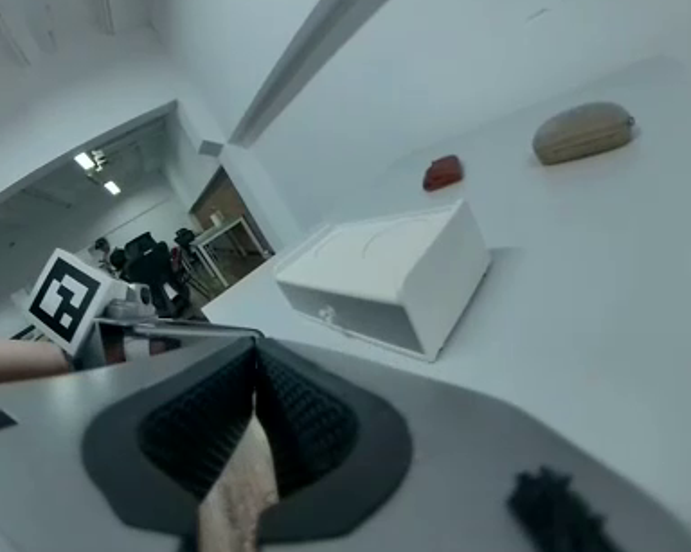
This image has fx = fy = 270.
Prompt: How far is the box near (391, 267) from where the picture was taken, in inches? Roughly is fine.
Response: Looks like 11 in.

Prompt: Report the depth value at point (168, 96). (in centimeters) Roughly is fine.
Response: The camera is 166 cm from point (168, 96).

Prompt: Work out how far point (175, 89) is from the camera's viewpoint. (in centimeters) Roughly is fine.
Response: The camera is 168 cm from point (175, 89).

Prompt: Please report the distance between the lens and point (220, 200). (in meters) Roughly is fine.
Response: Approximately 3.54 m.

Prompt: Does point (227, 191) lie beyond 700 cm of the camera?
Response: No

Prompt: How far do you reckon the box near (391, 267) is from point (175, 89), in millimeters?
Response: The distance is about 2609 mm.

